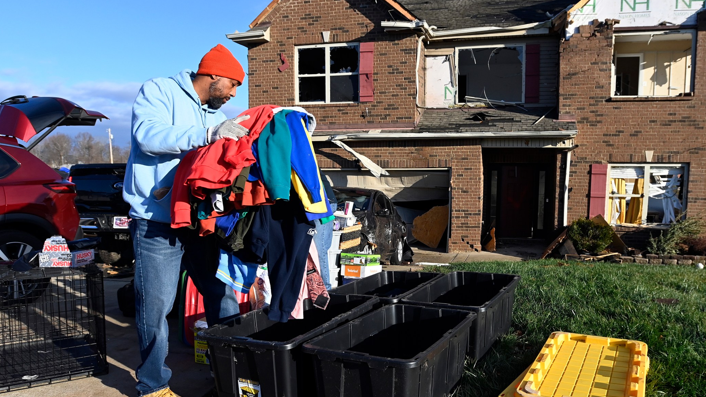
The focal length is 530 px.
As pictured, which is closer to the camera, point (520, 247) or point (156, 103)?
point (156, 103)

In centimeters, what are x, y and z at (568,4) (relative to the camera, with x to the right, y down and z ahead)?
(554, -498, 1351)

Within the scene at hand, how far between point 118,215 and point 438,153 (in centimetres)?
713

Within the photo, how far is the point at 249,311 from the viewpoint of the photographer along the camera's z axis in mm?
3721

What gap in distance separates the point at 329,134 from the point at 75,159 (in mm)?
69868

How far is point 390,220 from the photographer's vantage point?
1006 cm

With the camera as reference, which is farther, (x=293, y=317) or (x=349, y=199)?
(x=349, y=199)

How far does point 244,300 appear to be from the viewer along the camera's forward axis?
419cm

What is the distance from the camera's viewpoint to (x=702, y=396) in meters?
2.95

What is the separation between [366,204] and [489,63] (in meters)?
7.92

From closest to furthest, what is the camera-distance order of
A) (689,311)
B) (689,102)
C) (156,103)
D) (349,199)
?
1. (156,103)
2. (689,311)
3. (349,199)
4. (689,102)

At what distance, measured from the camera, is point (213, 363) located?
306 centimetres

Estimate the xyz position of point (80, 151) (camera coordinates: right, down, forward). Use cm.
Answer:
(-3832, -656, 7774)

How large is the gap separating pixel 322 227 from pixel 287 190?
1.73 metres

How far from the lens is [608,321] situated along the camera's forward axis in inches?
173

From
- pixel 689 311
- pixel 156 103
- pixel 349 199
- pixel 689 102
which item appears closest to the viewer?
pixel 156 103

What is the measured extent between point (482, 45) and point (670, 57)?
15.9 ft

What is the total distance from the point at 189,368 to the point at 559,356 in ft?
8.65

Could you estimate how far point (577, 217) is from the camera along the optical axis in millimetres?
12281

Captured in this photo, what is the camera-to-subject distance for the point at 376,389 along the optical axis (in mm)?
2573

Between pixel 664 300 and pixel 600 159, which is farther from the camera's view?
pixel 600 159

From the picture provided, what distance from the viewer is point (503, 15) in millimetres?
13594

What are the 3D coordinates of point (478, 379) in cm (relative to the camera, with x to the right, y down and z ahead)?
(79, 114, 327)
